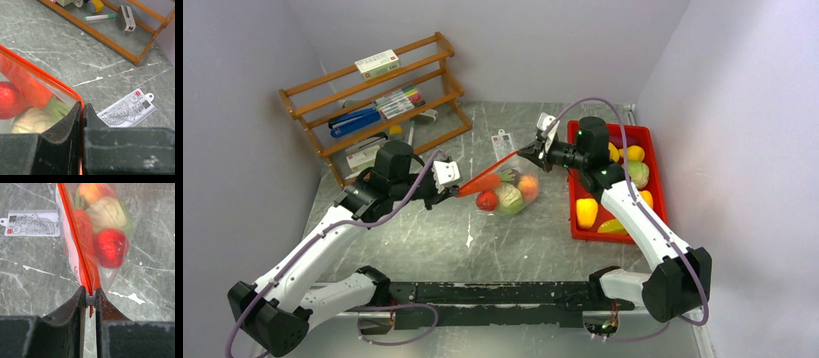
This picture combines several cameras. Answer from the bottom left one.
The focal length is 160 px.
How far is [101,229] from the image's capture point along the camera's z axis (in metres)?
0.24

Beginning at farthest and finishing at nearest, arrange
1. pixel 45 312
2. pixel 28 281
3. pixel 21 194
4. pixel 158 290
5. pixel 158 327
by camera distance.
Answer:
1. pixel 21 194
2. pixel 28 281
3. pixel 45 312
4. pixel 158 290
5. pixel 158 327

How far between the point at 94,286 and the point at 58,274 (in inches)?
10.44

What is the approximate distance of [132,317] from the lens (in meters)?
0.34

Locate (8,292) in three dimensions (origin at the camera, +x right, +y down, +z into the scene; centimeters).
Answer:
(-20.7, 5.9, 43.0)

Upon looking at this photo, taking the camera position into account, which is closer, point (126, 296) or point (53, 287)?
point (126, 296)

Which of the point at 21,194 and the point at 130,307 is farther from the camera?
the point at 21,194

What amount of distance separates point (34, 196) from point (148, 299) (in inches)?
17.01

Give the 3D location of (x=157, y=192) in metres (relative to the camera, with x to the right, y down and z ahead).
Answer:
(0.178, -0.200, 0.389)

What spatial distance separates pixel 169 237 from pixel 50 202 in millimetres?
340

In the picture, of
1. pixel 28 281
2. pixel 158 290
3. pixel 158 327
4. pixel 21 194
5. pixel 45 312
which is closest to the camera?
pixel 158 327

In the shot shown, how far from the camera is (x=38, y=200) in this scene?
0.47 metres

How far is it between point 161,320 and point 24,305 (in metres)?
0.33

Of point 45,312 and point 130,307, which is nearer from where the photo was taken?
point 130,307

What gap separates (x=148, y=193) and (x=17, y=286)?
0.42 meters

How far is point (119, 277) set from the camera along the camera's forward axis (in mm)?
366

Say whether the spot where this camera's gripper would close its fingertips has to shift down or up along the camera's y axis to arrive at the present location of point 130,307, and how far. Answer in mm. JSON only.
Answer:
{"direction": "down", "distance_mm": 65}

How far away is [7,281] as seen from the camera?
43.8 cm

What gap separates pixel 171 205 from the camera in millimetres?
373

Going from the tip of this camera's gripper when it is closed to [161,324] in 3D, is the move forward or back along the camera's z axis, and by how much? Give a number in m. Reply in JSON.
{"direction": "back", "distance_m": 0.117}

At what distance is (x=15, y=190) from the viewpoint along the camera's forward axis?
0.50 metres

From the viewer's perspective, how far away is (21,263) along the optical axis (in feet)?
1.44

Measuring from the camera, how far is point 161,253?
35.5 cm

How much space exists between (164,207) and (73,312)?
39.5 cm

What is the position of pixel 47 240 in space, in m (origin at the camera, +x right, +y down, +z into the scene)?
(-0.107, -0.080, 0.435)

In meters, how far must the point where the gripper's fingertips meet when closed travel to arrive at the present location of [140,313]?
0.23

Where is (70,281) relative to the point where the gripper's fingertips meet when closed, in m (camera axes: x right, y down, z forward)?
(-0.047, 0.008, 0.245)
